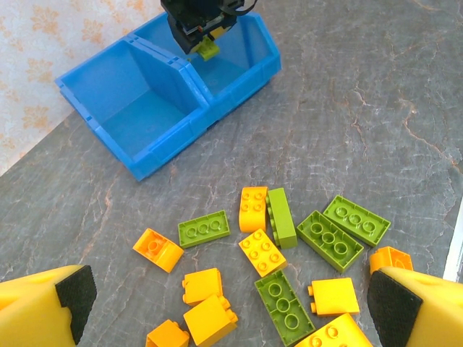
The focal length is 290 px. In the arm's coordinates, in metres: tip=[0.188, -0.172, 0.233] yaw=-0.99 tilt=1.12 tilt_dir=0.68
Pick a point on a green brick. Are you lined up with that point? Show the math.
Green brick: pixel (291, 321)
Going straight down, the gripper lands: below the picture
Gap right in the picture ≈ 0.011 m
Gap up in the picture ≈ 0.024 m
Picture right, in the arm's axes = (cos(yaw), sin(yaw)) = (cos(-0.99), sin(-0.99)) = (0.549, -0.836)
Picture up, in the arm's axes = (-sin(yaw), cos(yaw)) = (0.836, 0.549)
Move = gap right × picture right + gap up × picture up = 0.011 × (0.549, -0.836) + 0.024 × (0.836, 0.549) = (0.026, 0.004) m
Target = tip + move = (0.188, -0.172) + (0.026, 0.004) = (0.214, -0.168) m
Length of the move = √(0.026² + 0.004²) = 0.026 m
Lined up (within 0.02 m)? 0.026 ≥ 0.02, so no
